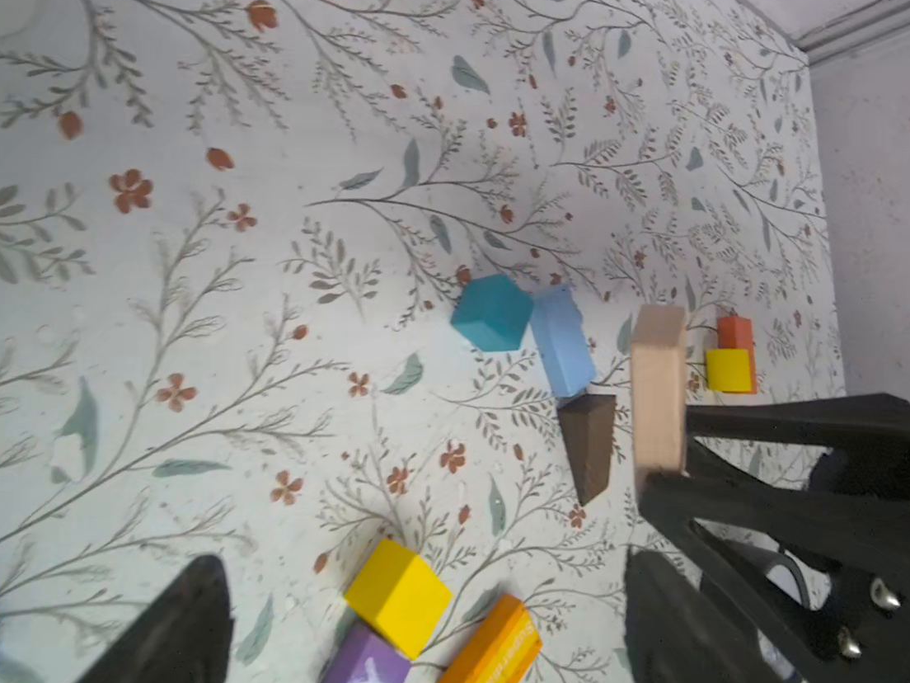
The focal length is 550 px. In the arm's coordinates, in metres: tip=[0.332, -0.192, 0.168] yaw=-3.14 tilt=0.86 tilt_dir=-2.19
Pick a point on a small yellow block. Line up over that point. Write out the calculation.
Small yellow block: at (729, 368)
Going straight down, the gripper lands at: (199, 470)
Offset right in the picture ≈ 0.393 m
Offset up in the picture ≈ 0.043 m
Picture right, in the arm's axes = (cos(yaw), sin(yaw)) = (cos(-3.14), sin(-3.14)) = (-1.000, -0.002)
Picture up, in the arm's axes = (-sin(yaw), cos(yaw)) = (0.002, -1.000)
Move = offset right × picture right + offset up × picture up = 0.393 × (-1.000, -0.002) + 0.043 × (0.002, -1.000) = (-0.393, -0.044) m
Target = tip + move = (0.332, -0.192) + (-0.393, -0.044) = (-0.061, -0.236) m
Distance to move = √((-0.393)² + (-0.044)²) = 0.395 m
Lined up already (within 0.02 m)? 0.395 ≥ 0.02, so no
